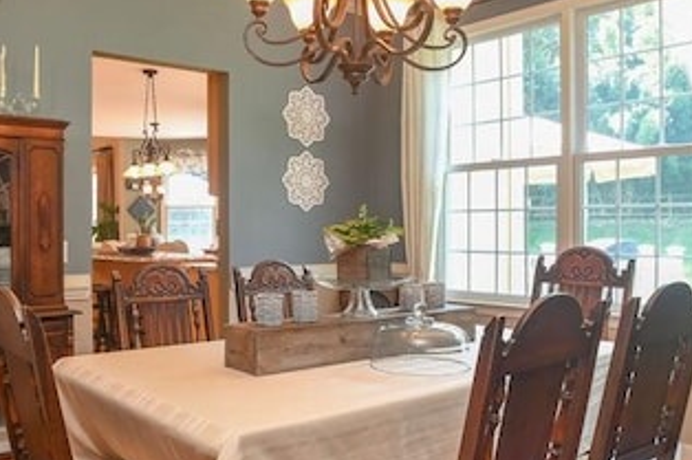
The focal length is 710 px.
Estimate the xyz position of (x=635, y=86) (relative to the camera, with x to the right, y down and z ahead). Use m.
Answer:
(1.49, -0.75, 3.87)

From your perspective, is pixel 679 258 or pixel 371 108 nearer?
pixel 679 258

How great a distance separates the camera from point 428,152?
4.56 m

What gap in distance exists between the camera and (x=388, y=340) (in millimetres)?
2129

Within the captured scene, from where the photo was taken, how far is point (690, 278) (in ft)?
12.0

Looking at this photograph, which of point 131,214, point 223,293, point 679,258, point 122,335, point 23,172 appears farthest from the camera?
point 131,214

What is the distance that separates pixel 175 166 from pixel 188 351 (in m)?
8.07

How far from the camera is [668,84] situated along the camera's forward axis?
3747 mm

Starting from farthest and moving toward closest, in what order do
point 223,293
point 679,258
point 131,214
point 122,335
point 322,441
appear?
point 131,214 → point 223,293 → point 679,258 → point 122,335 → point 322,441

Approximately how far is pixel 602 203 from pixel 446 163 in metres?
1.04

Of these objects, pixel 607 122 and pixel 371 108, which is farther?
pixel 371 108

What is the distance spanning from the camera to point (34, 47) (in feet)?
11.2

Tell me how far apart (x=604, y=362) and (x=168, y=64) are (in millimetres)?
2814

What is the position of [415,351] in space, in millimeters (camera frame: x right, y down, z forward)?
(200, 363, 2146)

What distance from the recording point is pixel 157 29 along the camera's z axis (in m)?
3.88

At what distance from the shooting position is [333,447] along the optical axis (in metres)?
1.51

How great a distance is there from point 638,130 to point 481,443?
297cm

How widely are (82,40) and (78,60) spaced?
0.36 feet

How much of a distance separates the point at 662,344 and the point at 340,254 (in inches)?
36.4

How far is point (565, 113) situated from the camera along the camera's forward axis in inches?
162

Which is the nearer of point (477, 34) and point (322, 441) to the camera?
point (322, 441)

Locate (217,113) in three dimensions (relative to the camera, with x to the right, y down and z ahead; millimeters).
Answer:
(-806, -721, 4323)

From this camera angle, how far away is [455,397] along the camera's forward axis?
176 cm
